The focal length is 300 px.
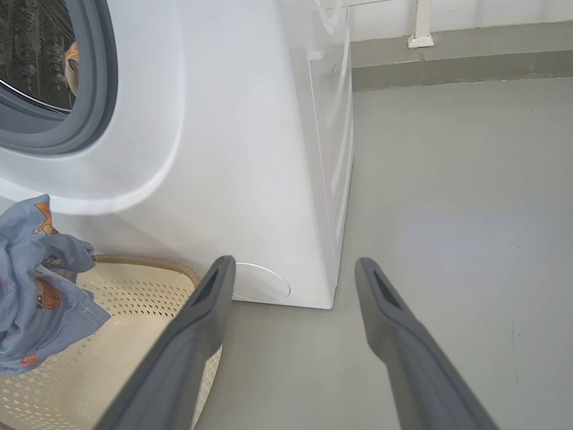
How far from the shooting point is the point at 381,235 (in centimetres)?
52.4

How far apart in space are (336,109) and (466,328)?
332 millimetres

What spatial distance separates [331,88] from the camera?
1.071ft

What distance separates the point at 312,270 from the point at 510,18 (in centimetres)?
94.6

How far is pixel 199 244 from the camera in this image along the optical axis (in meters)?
0.37

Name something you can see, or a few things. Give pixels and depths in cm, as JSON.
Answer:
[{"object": "clothes", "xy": [13, 290], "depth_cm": 25.8}, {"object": "washing machine", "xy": [237, 148], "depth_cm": 25.0}, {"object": "basket", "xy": [137, 316], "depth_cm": 51.0}]

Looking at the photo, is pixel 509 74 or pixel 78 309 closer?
pixel 78 309

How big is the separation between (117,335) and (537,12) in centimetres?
124.7

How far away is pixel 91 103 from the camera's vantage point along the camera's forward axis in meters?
0.27

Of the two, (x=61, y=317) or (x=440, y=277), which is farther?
(x=440, y=277)

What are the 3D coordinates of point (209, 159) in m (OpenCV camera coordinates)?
(-0.067, -0.049, 0.265)

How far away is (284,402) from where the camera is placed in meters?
0.38

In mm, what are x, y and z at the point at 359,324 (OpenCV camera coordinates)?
(103, 156, 429)

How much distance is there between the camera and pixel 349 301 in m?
0.45

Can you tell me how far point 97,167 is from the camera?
1.092 ft

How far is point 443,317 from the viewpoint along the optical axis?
1.348 ft

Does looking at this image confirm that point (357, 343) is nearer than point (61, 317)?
No

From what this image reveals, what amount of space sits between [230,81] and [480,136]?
24.98 inches
